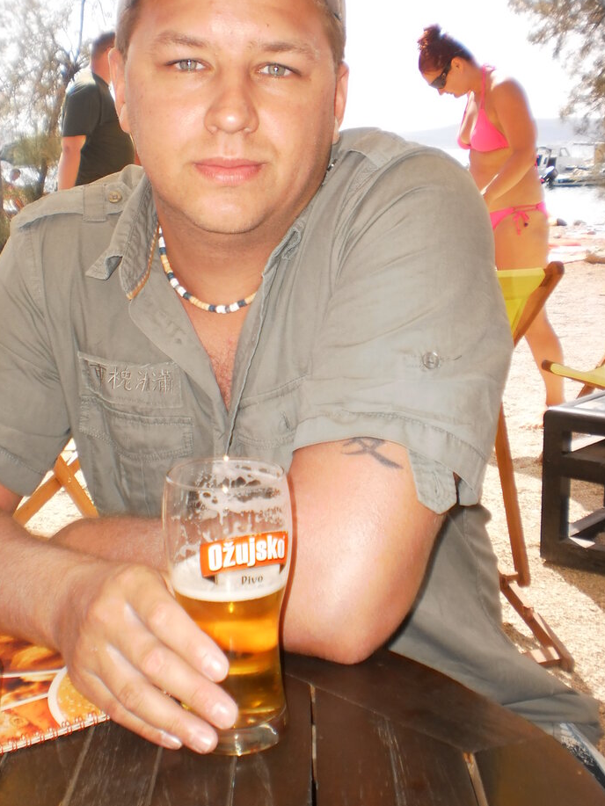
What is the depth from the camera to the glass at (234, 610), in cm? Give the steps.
Opposite edges: (227, 456), (227, 754)
Actual size parallel to the image plane ≈ 17.7 cm
Apparent size = 754 − 456 = 298 px
Focal length ≈ 1100 px
Distance = focal length × actual size ÷ apparent size = 1100 × 17.7 ÷ 298 = 65.3 cm
